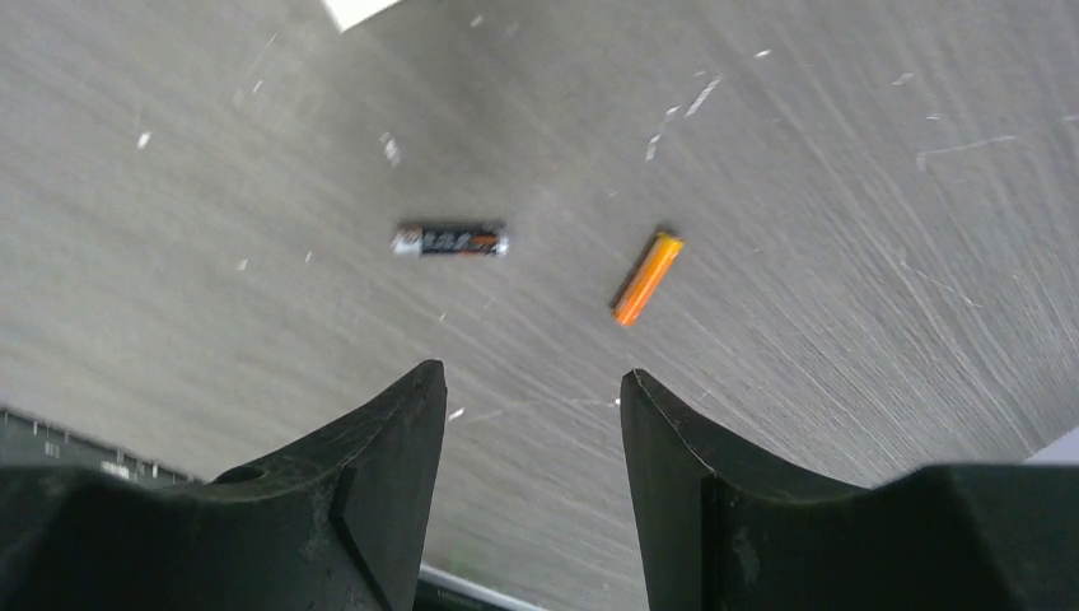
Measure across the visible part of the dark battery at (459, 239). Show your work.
Physical size ≈ 4.3 cm
Edges: (393, 239), (508, 239)
Apparent size = 508 - 393 = 115 px
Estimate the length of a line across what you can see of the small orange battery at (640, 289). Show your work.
Physical size ≈ 4.3 cm
Edges: (621, 324), (672, 236)
Apparent size = sqrt((672 - 621)^2 + (324 - 236)^2) = 102 px
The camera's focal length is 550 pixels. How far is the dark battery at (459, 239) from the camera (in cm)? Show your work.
Depth = focal length * physical size / apparent size = 550 * 4.3 / 115 = 20.6 cm
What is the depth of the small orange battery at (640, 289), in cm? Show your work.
Depth = focal length * physical size / apparent size = 550 * 4.3 / 102 = 23.2 cm
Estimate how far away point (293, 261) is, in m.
0.204
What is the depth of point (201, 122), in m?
0.174
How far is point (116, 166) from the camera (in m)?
0.175
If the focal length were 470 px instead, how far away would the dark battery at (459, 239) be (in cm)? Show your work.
Depth = focal length * physical size / apparent size = 470 * 4.3 / 115 = 17.6 cm
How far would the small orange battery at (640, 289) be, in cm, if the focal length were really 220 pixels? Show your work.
Depth = focal length * physical size / apparent size = 220 * 4.3 / 102 = 9.3 cm
